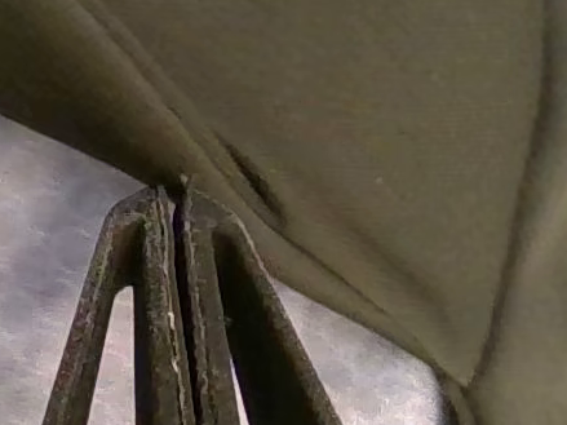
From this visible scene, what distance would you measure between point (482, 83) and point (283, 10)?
4.7 cm

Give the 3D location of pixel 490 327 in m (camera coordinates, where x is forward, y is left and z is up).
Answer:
(0.187, -0.041, -0.024)

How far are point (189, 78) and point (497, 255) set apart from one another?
78 millimetres

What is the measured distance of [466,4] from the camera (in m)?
0.18

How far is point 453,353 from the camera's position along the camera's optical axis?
7.20 inches

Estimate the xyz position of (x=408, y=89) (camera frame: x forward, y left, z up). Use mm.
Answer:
(171, -23, 23)

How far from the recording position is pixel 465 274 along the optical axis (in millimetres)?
181

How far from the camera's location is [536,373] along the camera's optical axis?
0.20 metres

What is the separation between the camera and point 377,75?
16.7 cm

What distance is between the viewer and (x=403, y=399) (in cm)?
18.2

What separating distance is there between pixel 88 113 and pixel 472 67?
0.08 metres

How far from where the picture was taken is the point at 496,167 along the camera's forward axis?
0.602 feet

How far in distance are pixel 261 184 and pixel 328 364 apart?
41 millimetres

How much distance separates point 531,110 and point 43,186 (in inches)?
4.07

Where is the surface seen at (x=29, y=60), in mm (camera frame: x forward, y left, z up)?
(124, 39, 23)

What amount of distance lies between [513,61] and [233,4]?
0.208 ft

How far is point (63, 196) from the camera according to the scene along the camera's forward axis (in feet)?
0.47

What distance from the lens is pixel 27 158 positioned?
5.48 inches
